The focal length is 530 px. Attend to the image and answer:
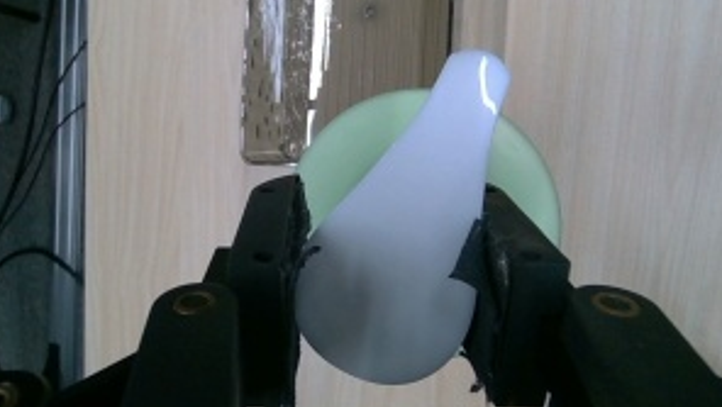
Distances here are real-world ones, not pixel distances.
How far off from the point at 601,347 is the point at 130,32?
54.6cm

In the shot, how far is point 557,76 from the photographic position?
1.355 ft

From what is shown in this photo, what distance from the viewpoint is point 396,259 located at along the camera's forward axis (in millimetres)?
95

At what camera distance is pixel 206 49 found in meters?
0.488

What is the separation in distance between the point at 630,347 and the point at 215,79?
0.475 meters

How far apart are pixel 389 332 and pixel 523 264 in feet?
0.096

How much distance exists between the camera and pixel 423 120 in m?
0.102

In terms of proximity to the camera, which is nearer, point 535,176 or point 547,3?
point 535,176

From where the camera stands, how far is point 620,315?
72mm

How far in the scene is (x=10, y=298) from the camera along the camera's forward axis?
1.400 m

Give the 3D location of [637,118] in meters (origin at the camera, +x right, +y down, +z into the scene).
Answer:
(0.204, -0.063, 0.402)

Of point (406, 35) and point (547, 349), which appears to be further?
point (406, 35)

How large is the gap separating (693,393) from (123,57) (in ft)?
1.829

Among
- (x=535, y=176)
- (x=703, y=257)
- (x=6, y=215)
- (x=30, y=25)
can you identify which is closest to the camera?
(x=535, y=176)

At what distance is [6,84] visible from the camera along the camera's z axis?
1329mm

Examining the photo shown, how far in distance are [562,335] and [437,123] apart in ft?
0.144

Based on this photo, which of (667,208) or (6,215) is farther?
(6,215)

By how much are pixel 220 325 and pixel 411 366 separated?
0.138 ft

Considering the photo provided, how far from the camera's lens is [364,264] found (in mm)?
96

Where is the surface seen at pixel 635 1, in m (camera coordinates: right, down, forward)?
(0.199, -0.148, 0.394)

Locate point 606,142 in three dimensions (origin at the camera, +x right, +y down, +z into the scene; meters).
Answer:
(0.184, -0.046, 0.410)

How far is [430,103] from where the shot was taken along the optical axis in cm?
10.4

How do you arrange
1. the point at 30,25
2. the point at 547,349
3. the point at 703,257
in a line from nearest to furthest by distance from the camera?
the point at 547,349
the point at 703,257
the point at 30,25
